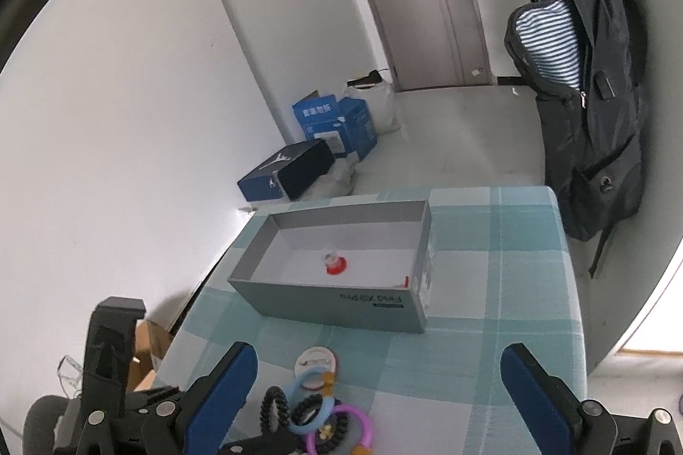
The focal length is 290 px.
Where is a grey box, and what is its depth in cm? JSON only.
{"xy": [335, 305], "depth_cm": 23.2}
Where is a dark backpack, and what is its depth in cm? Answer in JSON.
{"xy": [586, 120], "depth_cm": 29.8}
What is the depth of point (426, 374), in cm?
20.9
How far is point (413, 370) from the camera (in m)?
0.21
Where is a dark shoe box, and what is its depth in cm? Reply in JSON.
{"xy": [287, 172], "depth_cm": 101.6}
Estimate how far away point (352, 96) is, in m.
1.40
